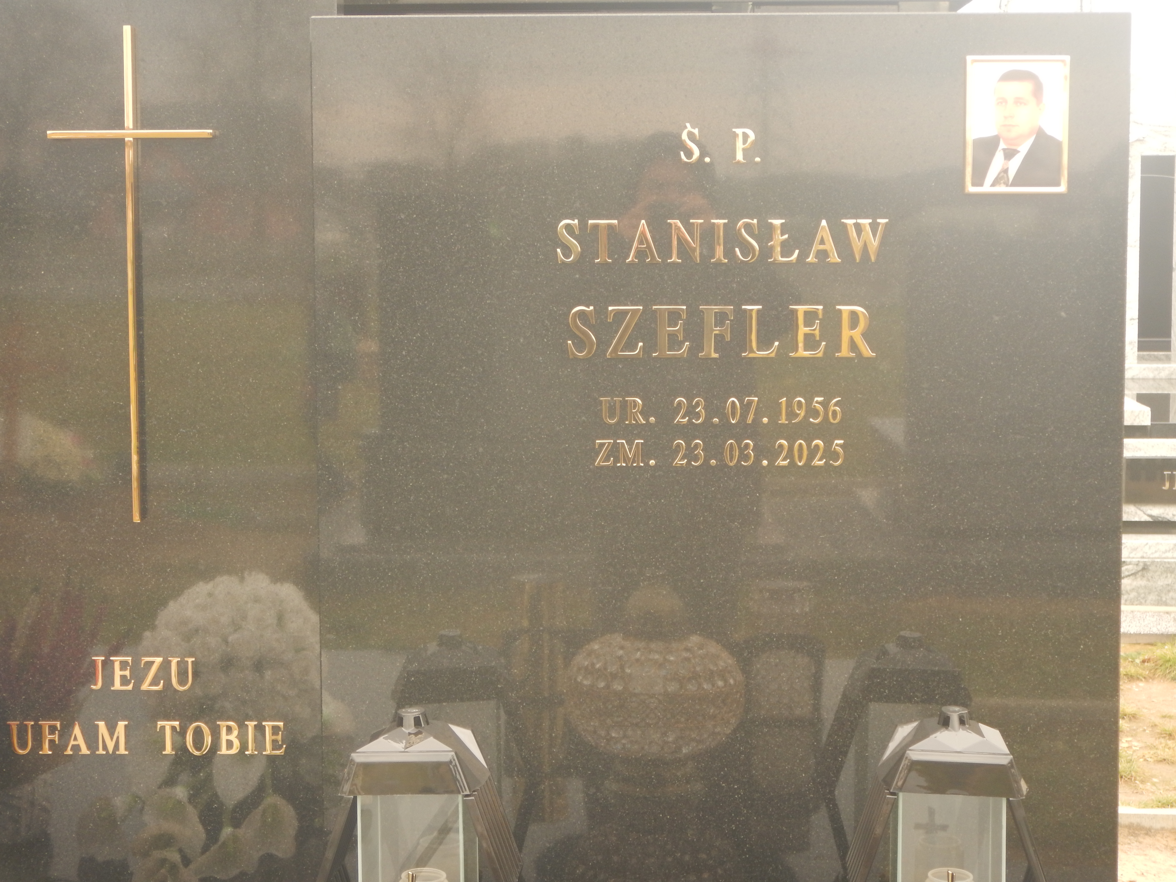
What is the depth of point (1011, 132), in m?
2.639
